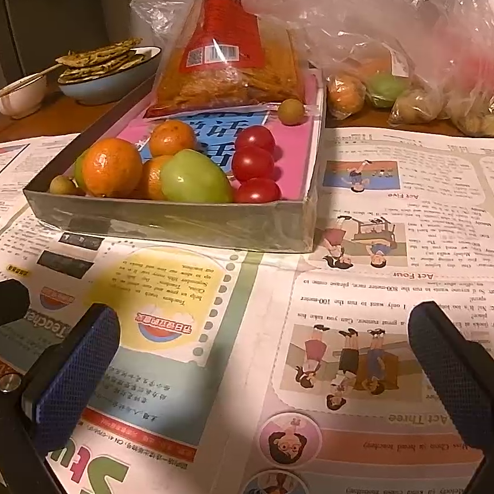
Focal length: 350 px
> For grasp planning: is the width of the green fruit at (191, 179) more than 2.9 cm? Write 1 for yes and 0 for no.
1
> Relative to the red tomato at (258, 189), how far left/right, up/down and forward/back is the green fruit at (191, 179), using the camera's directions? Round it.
4 cm to the left, 1 cm up, 1 cm back.
